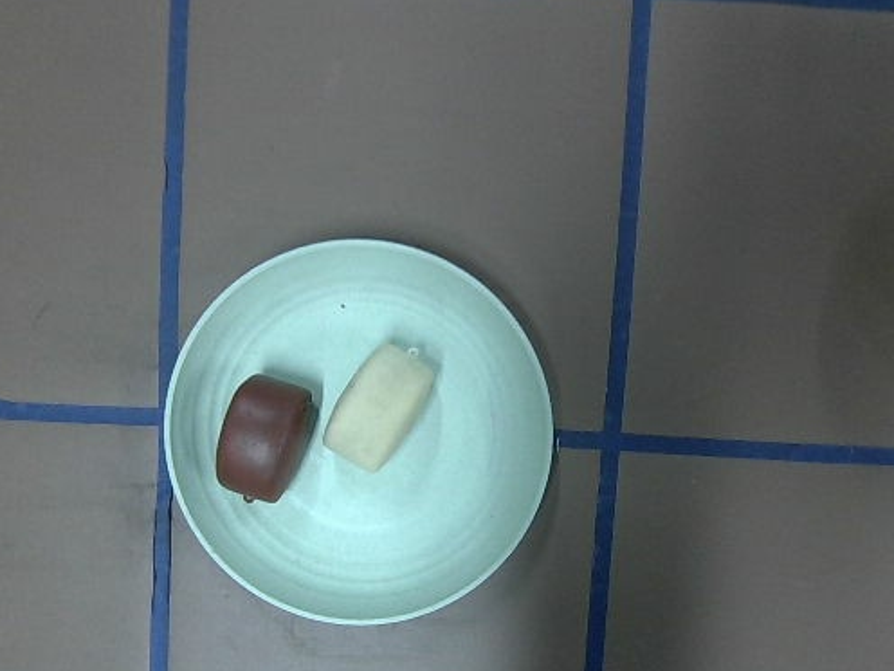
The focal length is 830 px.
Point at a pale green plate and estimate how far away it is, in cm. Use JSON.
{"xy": [359, 547], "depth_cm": 45.8}
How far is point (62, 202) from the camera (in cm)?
44.7
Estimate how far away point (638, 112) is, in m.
0.441
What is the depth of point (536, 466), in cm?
44.0
